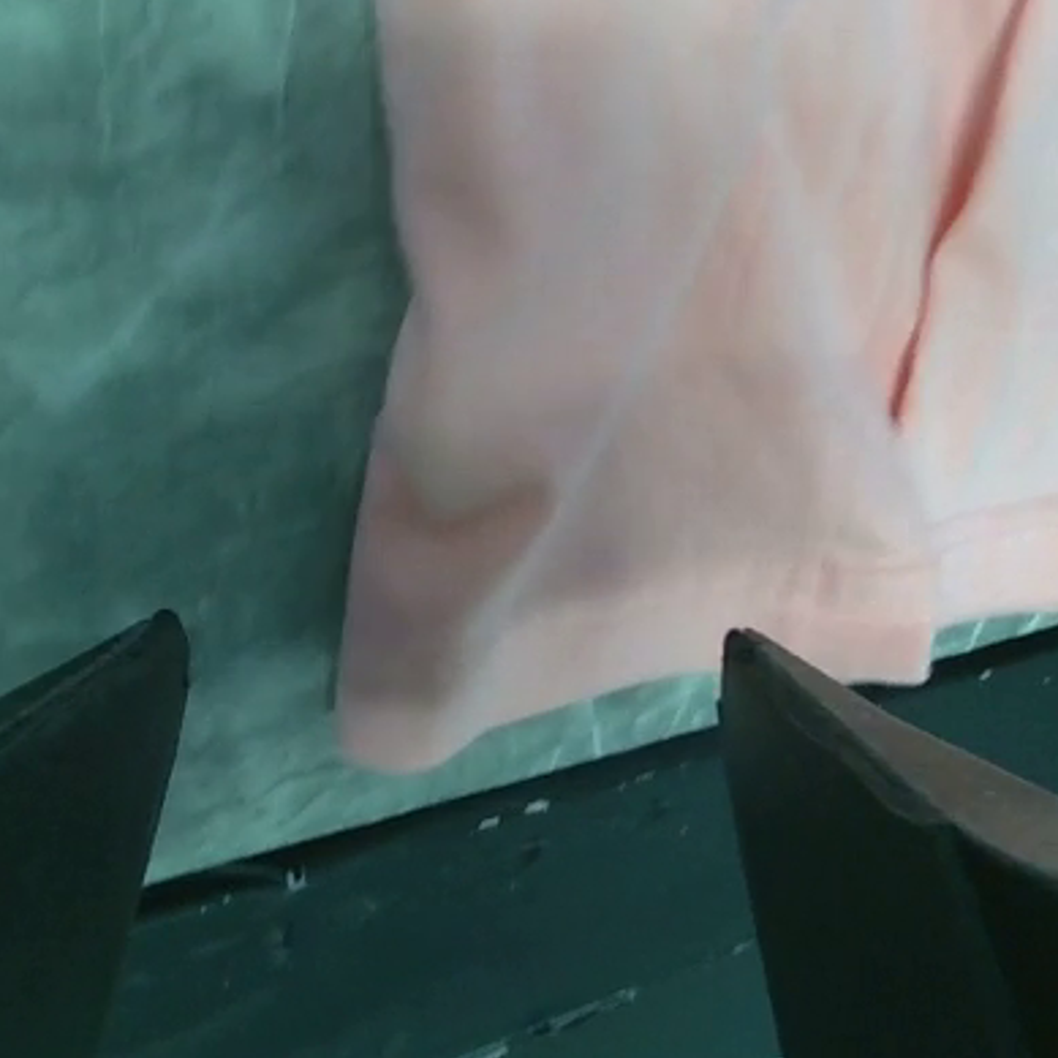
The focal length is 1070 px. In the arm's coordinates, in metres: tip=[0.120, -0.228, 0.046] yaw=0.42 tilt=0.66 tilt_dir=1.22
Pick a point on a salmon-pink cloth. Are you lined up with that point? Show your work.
Salmon-pink cloth: pixel (849, 199)
Spot straight below the gripper: (360, 554)
Offset right in the picture ≈ 0.097 m
Offset up in the picture ≈ 0.051 m
Picture right, in the arm's axes = (cos(yaw), sin(yaw)) = (cos(0.42), sin(0.42)) = (0.913, 0.408)
Picture up, in the arm's axes = (-sin(yaw), cos(yaw)) = (-0.408, 0.913)
Move = offset right × picture right + offset up × picture up = 0.097 × (0.913, 0.408) + 0.051 × (-0.408, 0.913) = (0.068, 0.086) m
New position = tip + move = (0.120, -0.228) + (0.068, 0.086) = (0.188, -0.142) m
Length of the move = √(0.068² + 0.086²) = 0.110 m
Lined up (within 0.02 m)? 0.110 ≥ 0.02, so no
